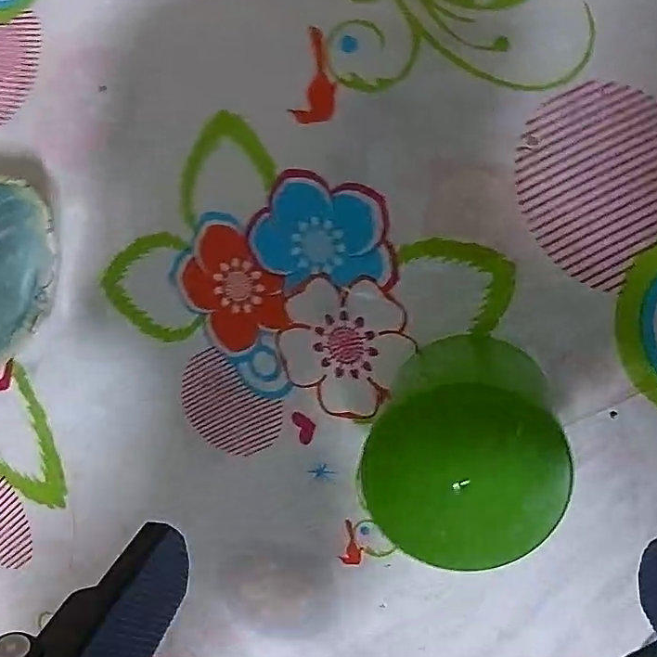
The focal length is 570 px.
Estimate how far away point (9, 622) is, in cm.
22.8
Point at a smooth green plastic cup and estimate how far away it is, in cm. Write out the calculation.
Position in the image: (468, 461)
Endpoints: (383, 412), (567, 503)
Apparent size = sqrt((567 - 383)^2 + (503 - 412)^2) = 205 px
True size: about 4.7 cm
Depth = focal length * true size / apparent size = 570 * 4.7 / 205 = 13.1 cm
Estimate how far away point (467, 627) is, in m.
0.188
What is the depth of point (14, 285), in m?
0.154
